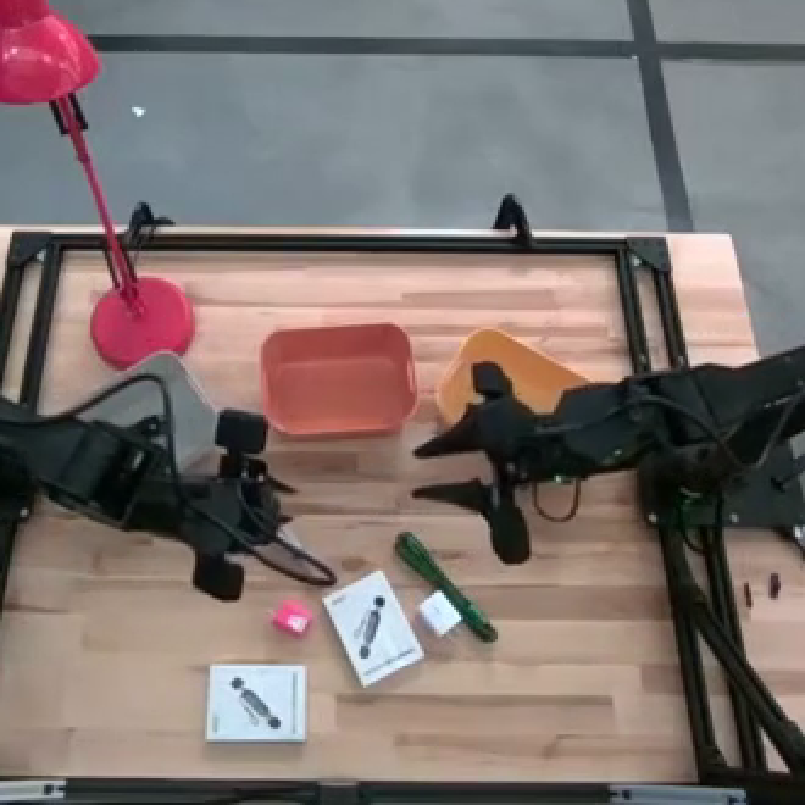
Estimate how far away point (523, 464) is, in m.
0.643
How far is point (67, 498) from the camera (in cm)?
65.7
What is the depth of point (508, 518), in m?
0.670
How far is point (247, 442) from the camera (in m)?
0.768
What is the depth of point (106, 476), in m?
0.666
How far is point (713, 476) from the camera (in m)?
0.889
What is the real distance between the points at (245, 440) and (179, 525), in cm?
15.0
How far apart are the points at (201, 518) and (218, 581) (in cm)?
14.8
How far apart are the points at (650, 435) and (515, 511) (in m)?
0.128
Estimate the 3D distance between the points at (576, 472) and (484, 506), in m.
0.087
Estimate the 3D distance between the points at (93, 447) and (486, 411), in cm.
34.0
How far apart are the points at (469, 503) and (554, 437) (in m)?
0.104
